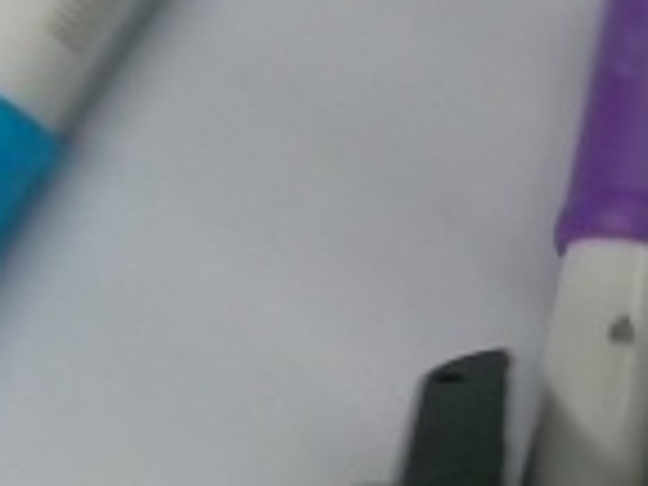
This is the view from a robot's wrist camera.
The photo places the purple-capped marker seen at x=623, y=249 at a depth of 9.8 cm.
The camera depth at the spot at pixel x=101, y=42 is 13.1 cm.
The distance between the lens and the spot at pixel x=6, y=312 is 13.1 cm.
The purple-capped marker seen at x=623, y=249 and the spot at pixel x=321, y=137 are 4.6 cm apart.
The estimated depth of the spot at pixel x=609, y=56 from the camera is 11.0 cm.
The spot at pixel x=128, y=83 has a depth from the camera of 13.8 cm.
